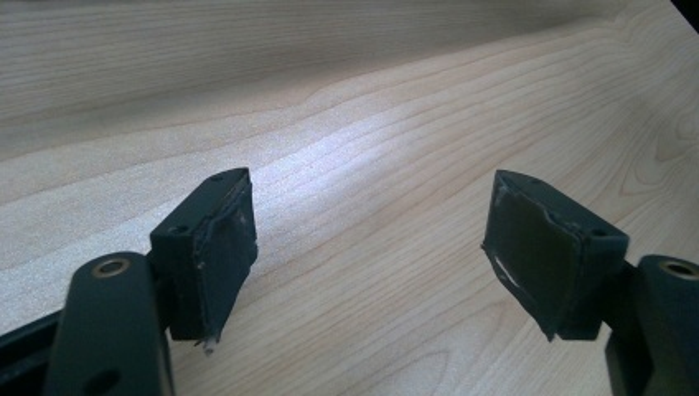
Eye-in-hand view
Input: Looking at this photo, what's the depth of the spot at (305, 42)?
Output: approximately 17.8 centimetres
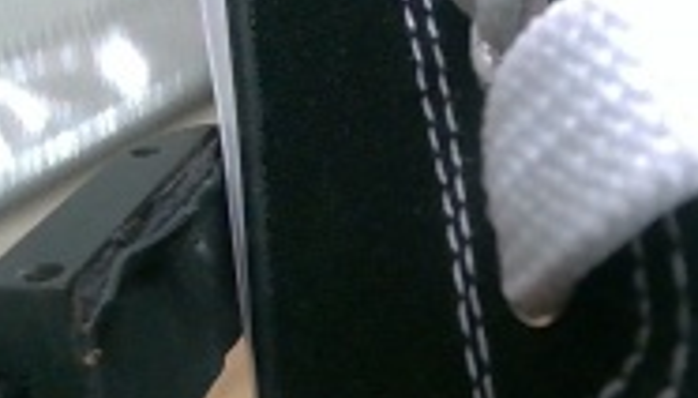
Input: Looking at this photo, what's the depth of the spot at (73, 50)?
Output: approximately 39.7 centimetres
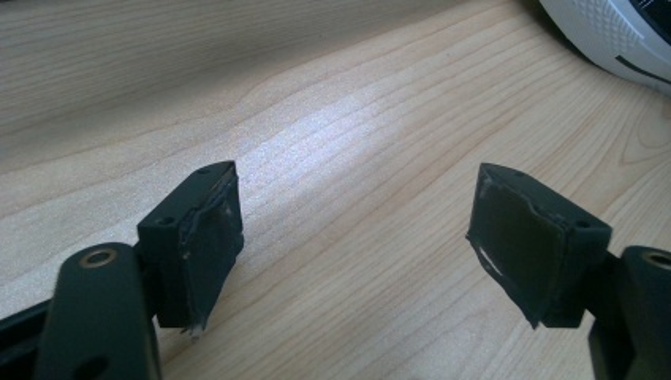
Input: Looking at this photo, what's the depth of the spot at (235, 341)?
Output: approximately 10.7 centimetres
